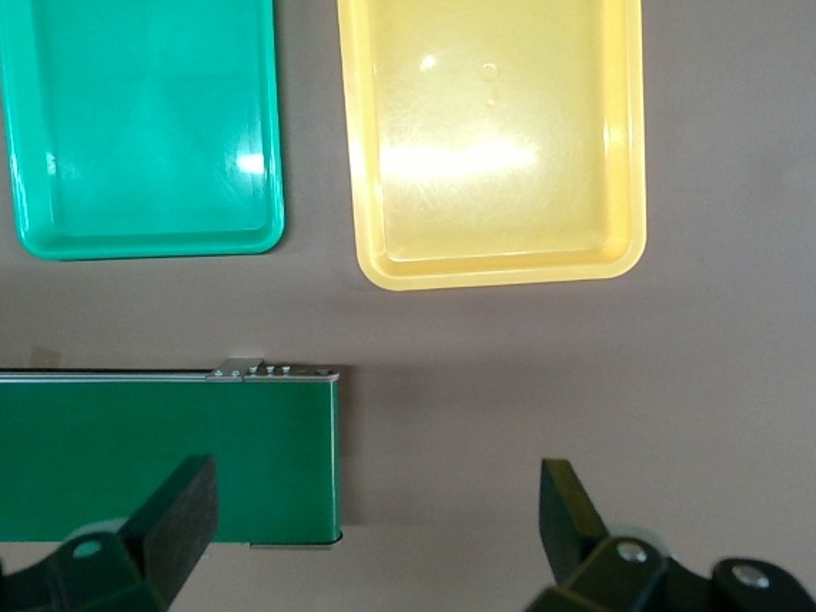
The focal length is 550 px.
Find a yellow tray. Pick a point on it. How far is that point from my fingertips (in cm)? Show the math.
Where the fingertips would meet: at (383, 472), depth ≈ 16.4 cm
Yellow tray: at (491, 42), depth ≈ 50.9 cm
Ahead = object depth − fingertip depth = 50.9 − 16.4 = 34.5 cm
Right of the fingertips ≈ 7.7 cm
Down from the fingertips ≈ -27.3 cm
Total distance = √(ahead² + right² + down²) = √(34.5² + 7.7² + (-27.3)²) = 44.7 cm
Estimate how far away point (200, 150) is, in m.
0.52
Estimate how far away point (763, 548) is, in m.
0.56
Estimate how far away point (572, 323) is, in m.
0.54
